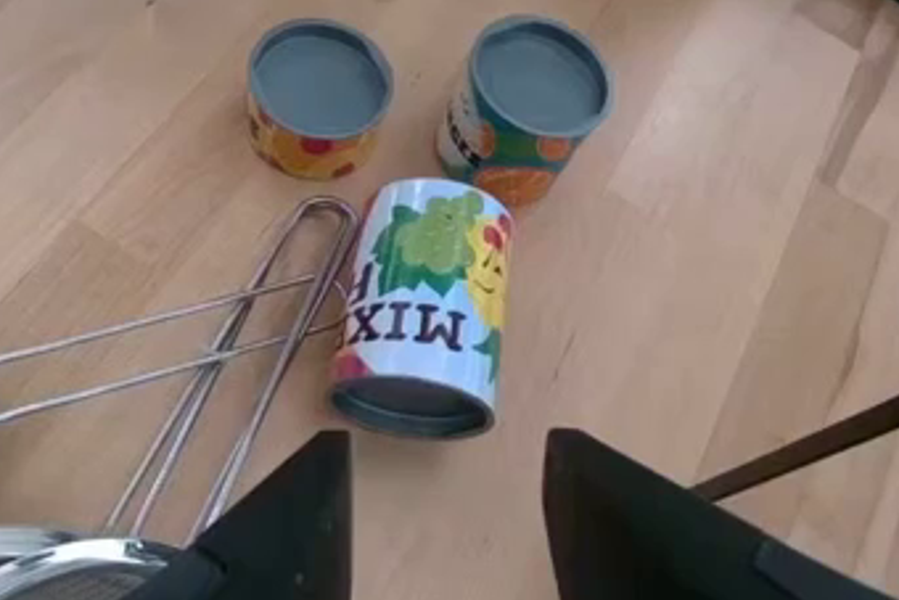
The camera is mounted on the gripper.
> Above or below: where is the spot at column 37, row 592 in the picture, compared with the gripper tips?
below
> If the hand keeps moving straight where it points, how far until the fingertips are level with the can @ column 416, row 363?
about 179 mm
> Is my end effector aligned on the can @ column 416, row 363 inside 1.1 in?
no
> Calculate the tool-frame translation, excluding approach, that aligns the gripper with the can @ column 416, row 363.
3 mm right; 58 mm down
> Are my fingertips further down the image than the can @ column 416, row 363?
yes
